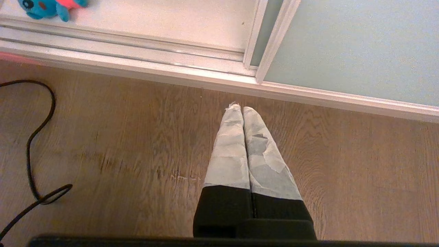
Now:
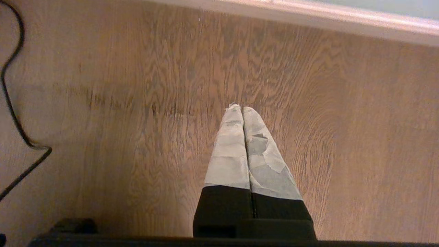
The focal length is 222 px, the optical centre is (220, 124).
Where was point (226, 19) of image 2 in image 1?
[223, 96]
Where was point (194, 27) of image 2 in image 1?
[197, 103]
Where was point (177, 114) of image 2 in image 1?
[180, 177]
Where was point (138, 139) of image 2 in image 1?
[142, 201]
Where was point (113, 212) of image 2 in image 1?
out of view
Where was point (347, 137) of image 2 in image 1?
[335, 198]
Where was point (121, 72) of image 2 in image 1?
[132, 140]
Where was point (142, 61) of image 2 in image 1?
[151, 130]
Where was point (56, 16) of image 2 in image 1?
[83, 94]
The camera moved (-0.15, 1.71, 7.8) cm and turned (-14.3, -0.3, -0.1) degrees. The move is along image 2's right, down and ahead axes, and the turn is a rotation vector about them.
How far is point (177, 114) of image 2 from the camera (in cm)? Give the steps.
Same point in image 1: (180, 177)
Lens distortion: small
Without the rotation = (180, 177) rotated by (14.3, 0.3, 0.1) degrees = (182, 121)
Disparity in y = 121 - 114 = 7 px, too small to triangulate
Depth ≈ 57.0 cm
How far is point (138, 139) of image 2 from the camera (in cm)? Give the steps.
Same point in image 1: (142, 201)
Lens distortion: small
Without the rotation = (142, 201) rotated by (14.3, 0.3, 0.1) degrees = (147, 143)
Disparity in x = 147 - 138 = 9 px, too small to triangulate
Depth ≈ 57.0 cm
